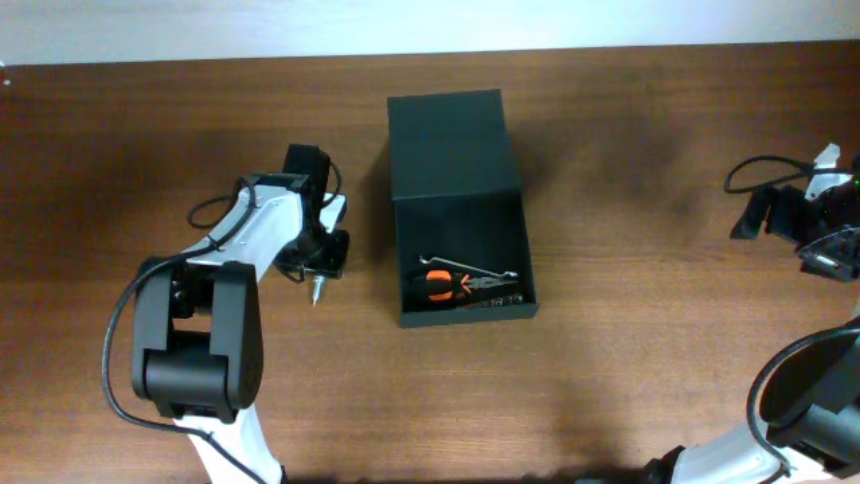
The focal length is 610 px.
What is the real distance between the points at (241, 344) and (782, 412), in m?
0.433
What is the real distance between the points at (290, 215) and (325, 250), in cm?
19.3
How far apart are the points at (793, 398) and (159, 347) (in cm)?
50.5
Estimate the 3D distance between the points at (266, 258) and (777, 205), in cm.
57.7
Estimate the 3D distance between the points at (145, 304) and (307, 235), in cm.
28.8
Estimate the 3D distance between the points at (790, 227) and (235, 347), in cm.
61.5
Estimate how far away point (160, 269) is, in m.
0.504
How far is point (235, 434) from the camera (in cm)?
56.1
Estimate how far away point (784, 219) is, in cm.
70.5
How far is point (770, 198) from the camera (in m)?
0.735
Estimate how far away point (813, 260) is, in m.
0.709
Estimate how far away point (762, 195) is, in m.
0.735
